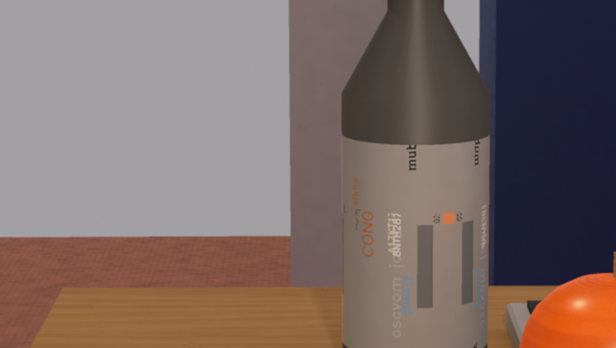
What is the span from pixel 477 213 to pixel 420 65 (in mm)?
74

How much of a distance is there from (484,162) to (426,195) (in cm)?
3.6

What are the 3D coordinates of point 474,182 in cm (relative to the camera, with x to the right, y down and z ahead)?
(7.5, 0.4, 94.3)

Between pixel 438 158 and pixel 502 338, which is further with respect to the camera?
pixel 502 338

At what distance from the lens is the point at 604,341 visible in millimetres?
820

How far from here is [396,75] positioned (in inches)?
36.67

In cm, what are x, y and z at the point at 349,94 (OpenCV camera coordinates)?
(1.9, -3.6, 94.5)

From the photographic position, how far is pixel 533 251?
13.290ft

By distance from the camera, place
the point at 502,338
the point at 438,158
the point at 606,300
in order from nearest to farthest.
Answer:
1. the point at 606,300
2. the point at 438,158
3. the point at 502,338

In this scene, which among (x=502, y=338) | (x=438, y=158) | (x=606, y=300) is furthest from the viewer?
(x=502, y=338)

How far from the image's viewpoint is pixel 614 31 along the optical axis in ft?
13.04

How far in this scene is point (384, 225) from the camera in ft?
3.08

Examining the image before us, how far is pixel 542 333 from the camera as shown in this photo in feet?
2.75

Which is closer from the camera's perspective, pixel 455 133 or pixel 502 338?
pixel 455 133

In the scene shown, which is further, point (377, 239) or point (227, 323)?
point (227, 323)

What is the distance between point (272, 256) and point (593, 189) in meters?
1.37

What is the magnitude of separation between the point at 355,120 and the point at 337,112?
3.37 meters

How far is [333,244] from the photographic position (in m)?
4.36

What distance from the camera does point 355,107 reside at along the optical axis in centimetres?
94.1

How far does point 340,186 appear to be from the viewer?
170.71 inches

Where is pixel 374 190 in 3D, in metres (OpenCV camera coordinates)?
(0.030, 0.007, 0.939)

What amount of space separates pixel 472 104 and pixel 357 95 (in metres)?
0.05

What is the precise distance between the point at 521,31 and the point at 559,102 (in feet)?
0.51
